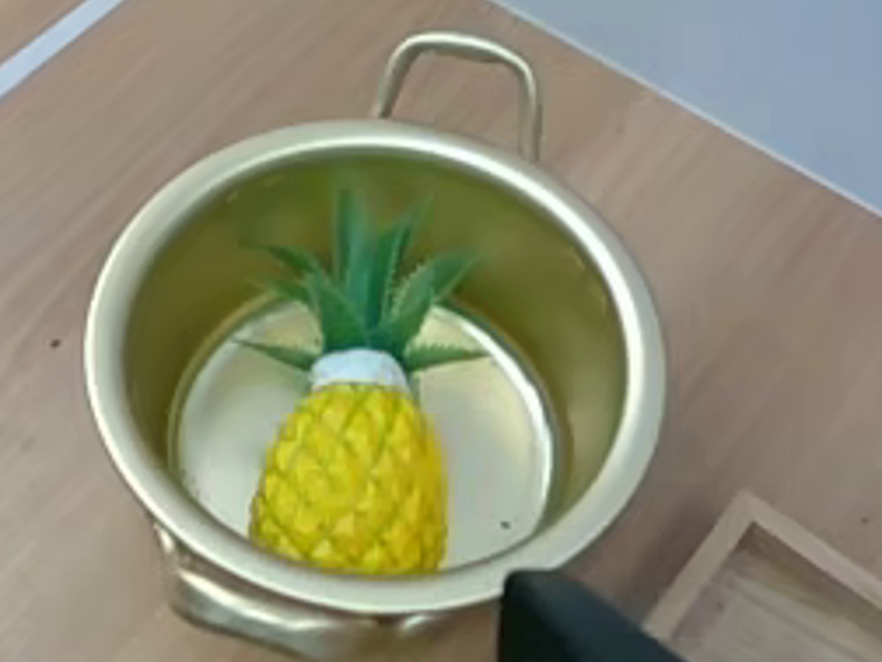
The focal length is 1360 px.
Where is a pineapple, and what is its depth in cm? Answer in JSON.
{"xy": [348, 499], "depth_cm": 37.7}
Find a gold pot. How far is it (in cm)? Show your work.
Location: (551, 422)
Edges: (135, 489), (610, 234)
Span in pixels = sqrt((610 - 135)**2 + (489 - 234)**2) = 539 px
Actual span ~ 16.2 cm
Depth = focal length * actual span / span in pixels = 1360 * 16.2 / 539 = 40.9 cm
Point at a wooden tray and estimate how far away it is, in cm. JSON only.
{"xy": [792, 628], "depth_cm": 40.4}
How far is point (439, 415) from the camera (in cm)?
44.9
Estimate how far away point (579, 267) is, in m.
0.418
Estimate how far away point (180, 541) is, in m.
0.355
